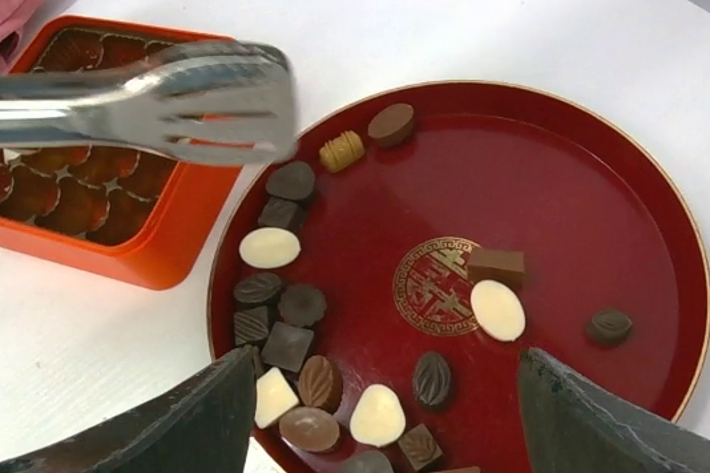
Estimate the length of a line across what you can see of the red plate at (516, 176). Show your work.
True span ~ 23.2 cm
Opposite edges: (319, 288), (705, 345)
Span in the image = sqrt((705 - 319)**2 + (345 - 288)**2) = 390 px
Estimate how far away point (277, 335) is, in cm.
35.3
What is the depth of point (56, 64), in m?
0.45
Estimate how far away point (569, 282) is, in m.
0.36
